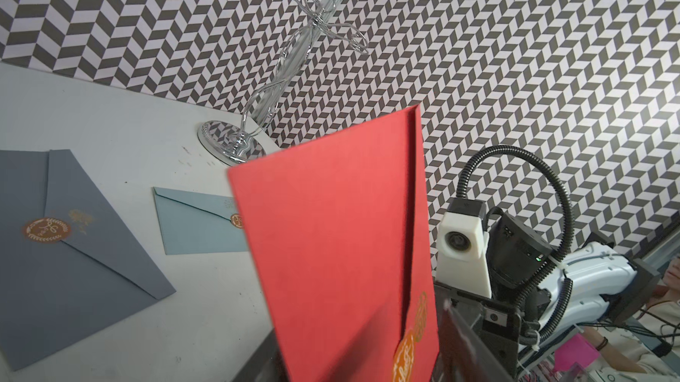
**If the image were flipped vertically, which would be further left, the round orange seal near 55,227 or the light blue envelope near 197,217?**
the round orange seal

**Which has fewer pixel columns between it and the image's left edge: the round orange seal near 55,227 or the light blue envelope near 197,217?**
the round orange seal

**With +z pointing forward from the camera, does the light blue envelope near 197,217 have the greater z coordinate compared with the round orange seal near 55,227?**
yes

